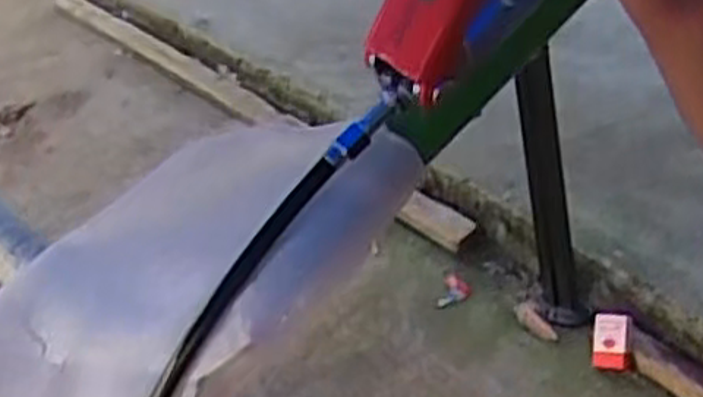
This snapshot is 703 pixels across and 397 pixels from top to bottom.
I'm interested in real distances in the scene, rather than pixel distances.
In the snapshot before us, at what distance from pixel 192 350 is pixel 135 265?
4.0 centimetres

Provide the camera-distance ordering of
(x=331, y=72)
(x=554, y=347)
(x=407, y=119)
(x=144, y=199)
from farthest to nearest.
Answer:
1. (x=331, y=72)
2. (x=554, y=347)
3. (x=144, y=199)
4. (x=407, y=119)

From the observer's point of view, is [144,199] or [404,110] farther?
[144,199]

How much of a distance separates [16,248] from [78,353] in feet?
0.314

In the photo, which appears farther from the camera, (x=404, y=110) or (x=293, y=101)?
(x=293, y=101)

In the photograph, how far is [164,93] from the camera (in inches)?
110.17

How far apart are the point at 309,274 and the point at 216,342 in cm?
3.9

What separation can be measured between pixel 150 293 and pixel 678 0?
22.0 centimetres

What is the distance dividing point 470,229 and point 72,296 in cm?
161.4

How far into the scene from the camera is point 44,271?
385 mm

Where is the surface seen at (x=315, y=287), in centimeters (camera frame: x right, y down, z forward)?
(-1.2, 3.0, 35.0)

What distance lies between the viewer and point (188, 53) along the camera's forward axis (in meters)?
2.783

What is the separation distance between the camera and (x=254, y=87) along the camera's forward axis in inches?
101.36

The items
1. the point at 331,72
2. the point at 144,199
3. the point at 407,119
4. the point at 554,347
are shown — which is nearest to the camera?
the point at 407,119

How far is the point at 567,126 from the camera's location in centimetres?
176.4

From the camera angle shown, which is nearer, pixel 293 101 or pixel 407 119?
pixel 407 119

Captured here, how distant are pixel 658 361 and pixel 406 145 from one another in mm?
1450

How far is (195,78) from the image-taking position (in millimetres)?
2749

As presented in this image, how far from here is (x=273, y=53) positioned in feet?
8.075

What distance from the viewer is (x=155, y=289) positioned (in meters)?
0.358

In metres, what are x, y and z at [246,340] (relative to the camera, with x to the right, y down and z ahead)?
(-0.034, 0.047, 0.340)

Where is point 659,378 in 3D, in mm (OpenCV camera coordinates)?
(499, 292, 1686)

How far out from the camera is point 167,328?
0.352 meters
